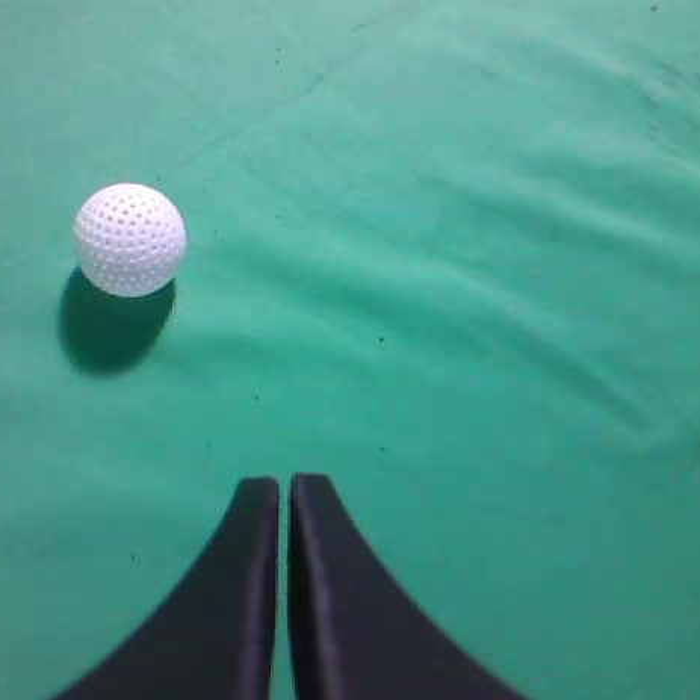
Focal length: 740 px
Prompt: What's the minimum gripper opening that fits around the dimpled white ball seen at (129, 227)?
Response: About 3.6 cm across.

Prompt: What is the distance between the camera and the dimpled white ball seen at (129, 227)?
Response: Roughly 24.9 cm from the viewpoint.

